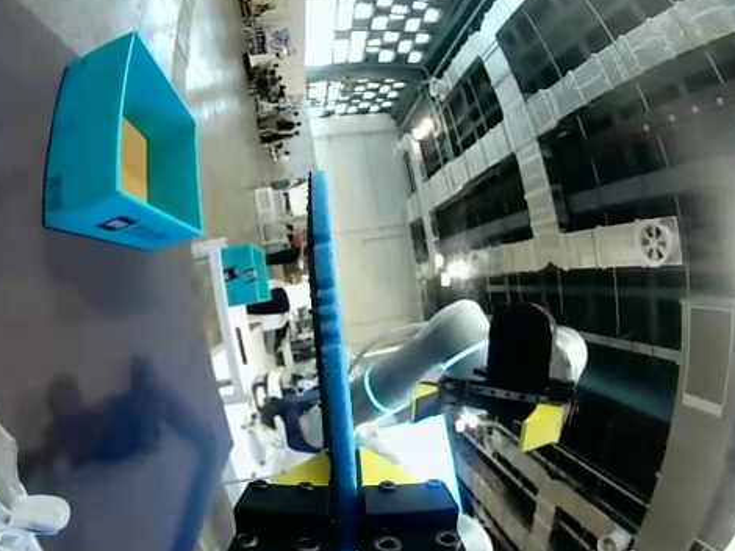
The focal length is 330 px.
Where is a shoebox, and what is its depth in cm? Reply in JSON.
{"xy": [244, 260], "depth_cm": 149.2}
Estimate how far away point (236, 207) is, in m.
5.283
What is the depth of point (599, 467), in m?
4.502
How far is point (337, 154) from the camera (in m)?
8.485
